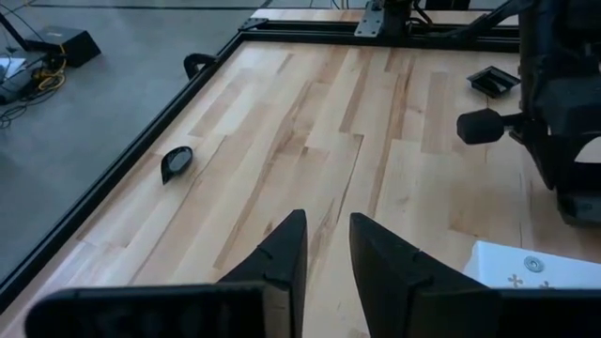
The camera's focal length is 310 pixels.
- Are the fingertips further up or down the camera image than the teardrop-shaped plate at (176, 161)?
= down
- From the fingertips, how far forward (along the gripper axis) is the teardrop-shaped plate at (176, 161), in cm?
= 36.8
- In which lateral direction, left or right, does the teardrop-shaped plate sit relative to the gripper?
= left
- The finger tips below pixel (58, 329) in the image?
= no
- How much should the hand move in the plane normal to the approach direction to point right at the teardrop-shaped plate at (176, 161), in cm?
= left: 21.6, down: 9.5
